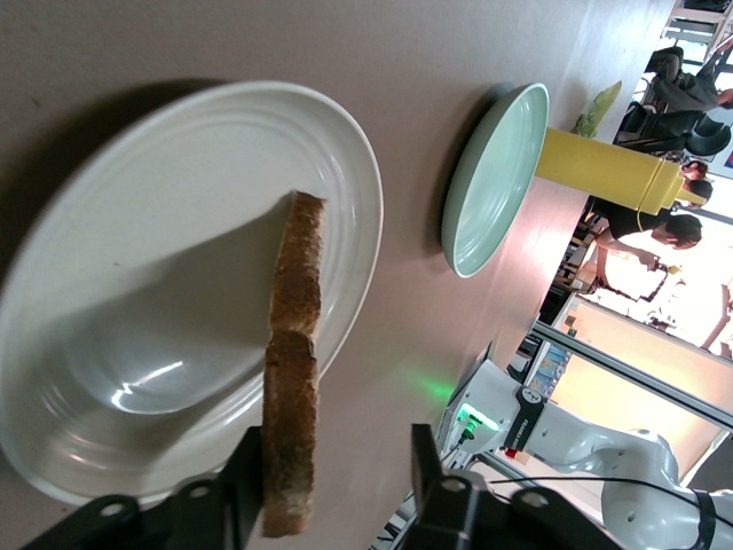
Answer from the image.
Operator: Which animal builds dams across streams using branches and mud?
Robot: The beaver
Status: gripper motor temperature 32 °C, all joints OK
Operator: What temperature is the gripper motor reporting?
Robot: The gripper motor is at 32 °C.
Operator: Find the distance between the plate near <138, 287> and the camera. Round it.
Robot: Roughly 0.17 m from the viewpoint.
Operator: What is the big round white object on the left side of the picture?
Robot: A white plate
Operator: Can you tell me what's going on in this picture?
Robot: In a sideways view, a gripper is by a slice of bread over a white plate on a table, with a green dish, a yellow bottle, a white robot arm and some people beyond.
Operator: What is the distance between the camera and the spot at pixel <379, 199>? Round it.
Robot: That's 0.26 m.
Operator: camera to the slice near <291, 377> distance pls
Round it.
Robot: Roughly 0.15 m.
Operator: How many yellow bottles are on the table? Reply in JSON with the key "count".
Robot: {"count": 1}
